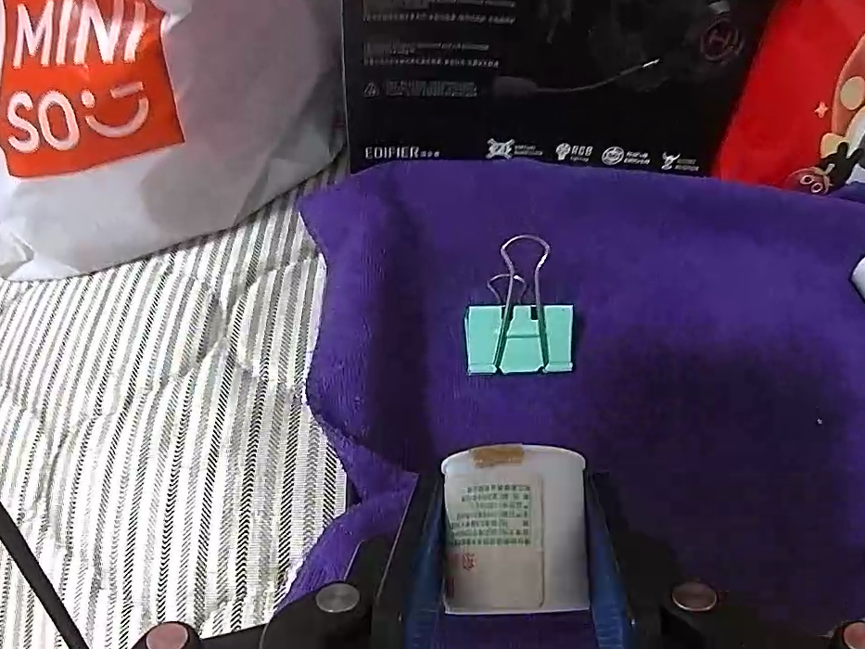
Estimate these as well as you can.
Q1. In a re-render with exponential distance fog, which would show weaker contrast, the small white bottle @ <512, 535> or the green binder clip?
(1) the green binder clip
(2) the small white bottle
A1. 1

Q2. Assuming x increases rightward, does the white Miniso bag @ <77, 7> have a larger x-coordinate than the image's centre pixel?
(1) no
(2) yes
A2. 1

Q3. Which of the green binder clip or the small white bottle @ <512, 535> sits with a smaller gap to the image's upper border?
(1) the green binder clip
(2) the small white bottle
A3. 1

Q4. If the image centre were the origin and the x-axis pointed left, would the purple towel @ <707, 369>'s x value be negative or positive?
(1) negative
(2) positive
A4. 1

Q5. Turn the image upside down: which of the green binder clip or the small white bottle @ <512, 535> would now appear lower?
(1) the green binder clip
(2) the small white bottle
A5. 1

